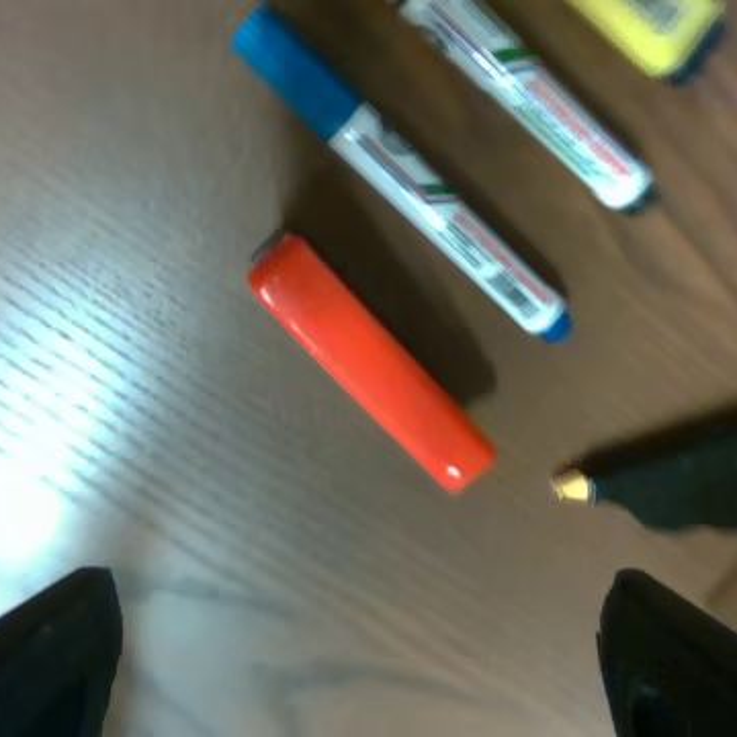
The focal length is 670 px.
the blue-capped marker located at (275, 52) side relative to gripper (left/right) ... left
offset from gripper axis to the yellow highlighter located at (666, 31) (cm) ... right 9; up 8
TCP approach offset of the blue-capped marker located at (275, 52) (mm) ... 133
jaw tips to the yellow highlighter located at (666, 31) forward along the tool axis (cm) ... 15
